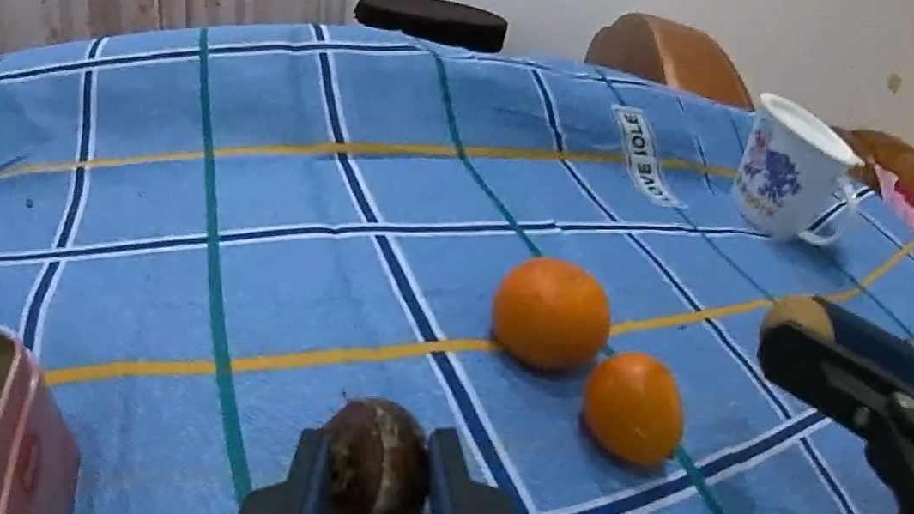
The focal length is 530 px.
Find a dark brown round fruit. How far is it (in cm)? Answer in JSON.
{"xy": [377, 460], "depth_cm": 11.8}
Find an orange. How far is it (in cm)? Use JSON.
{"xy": [548, 305], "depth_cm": 18.4}
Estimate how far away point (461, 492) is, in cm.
9.5
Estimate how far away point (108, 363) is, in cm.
17.1
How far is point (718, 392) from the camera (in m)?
0.20
